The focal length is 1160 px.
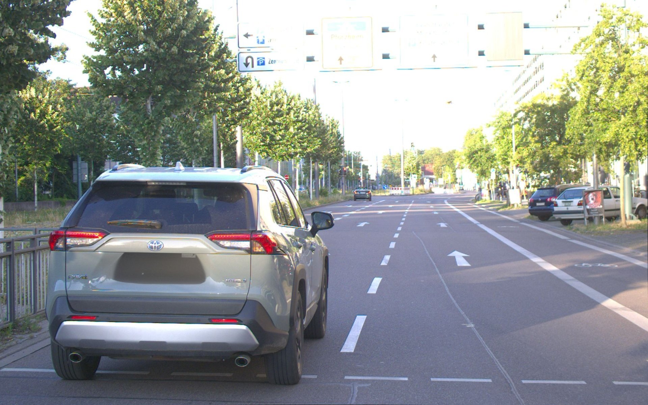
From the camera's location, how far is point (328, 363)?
10461 mm

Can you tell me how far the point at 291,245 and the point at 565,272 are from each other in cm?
1390

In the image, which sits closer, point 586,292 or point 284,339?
point 284,339

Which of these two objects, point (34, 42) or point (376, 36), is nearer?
point (34, 42)

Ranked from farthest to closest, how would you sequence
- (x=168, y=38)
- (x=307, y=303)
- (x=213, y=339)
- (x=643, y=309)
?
(x=168, y=38), (x=643, y=309), (x=307, y=303), (x=213, y=339)

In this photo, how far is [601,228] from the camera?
128ft

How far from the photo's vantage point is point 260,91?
47.8 m

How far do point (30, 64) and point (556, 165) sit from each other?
38343mm

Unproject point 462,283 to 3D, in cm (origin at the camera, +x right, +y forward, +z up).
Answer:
(237, 1943, -142)

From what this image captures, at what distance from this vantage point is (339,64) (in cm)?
4022

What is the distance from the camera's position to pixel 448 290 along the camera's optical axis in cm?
1804

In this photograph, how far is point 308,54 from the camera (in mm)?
40322

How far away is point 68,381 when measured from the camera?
766 cm

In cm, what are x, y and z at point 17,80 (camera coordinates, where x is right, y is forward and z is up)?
(-461, 1751, 177)

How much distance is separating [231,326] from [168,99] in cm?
2091

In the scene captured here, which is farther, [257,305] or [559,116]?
[559,116]

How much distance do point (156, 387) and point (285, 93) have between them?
50206 mm

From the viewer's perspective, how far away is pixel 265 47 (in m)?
40.4

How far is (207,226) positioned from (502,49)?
31820 millimetres

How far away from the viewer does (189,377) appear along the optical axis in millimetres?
7515

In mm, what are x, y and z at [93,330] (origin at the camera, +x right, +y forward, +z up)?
(-1478, 7477, -850)

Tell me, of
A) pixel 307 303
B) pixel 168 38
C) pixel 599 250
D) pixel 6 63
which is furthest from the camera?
pixel 599 250

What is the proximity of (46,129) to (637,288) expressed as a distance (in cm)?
4399
